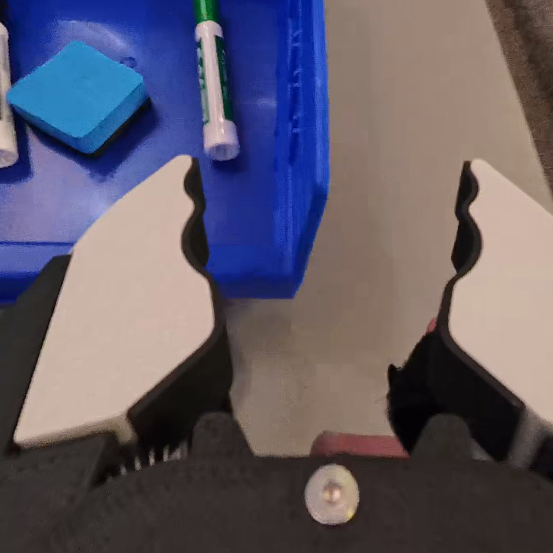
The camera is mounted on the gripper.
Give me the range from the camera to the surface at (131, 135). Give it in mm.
250 millimetres.
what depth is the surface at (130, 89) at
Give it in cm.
23.4 centimetres.
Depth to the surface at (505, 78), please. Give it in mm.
273 millimetres.
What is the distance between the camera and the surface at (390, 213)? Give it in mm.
243 millimetres.
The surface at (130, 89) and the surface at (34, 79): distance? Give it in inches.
1.9 inches.
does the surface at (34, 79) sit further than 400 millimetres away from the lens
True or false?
False.
